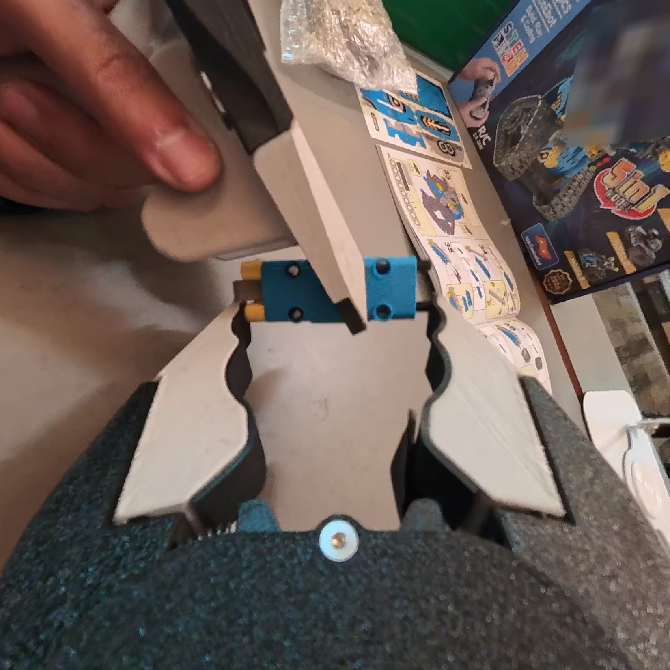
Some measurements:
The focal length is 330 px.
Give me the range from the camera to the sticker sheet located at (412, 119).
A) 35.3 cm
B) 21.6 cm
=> A) 35.3 cm
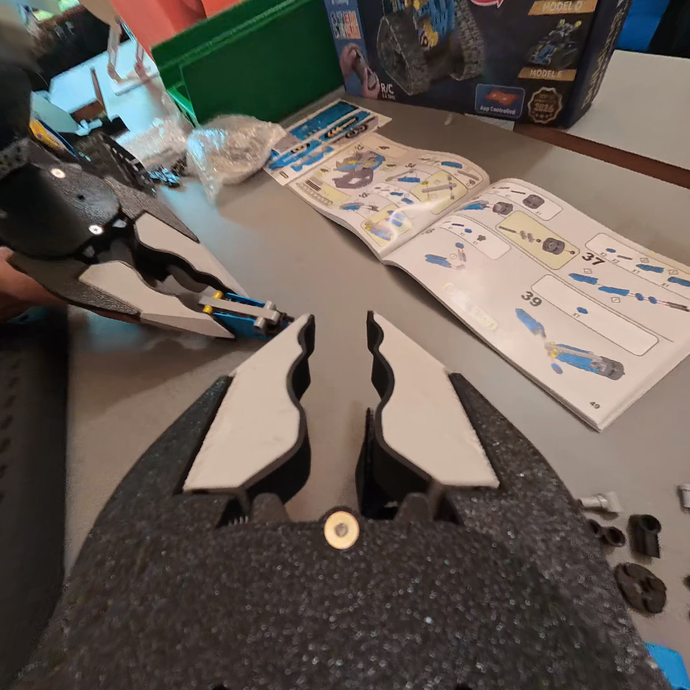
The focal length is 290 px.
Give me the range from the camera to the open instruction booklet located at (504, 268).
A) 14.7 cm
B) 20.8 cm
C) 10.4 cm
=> B) 20.8 cm
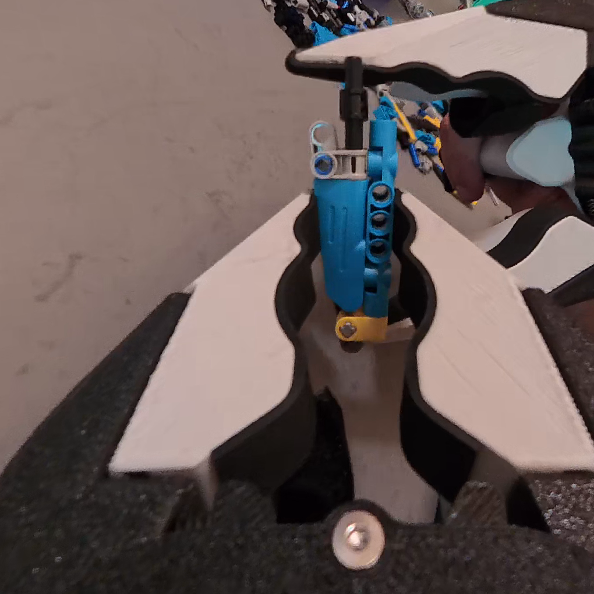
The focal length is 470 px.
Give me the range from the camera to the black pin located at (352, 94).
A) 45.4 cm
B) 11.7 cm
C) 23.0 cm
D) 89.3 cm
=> B) 11.7 cm
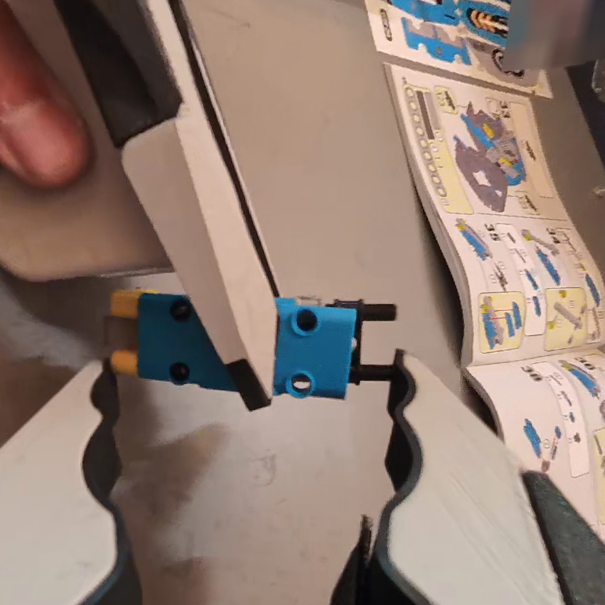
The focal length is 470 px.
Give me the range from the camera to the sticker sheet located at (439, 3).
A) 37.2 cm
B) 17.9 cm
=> A) 37.2 cm
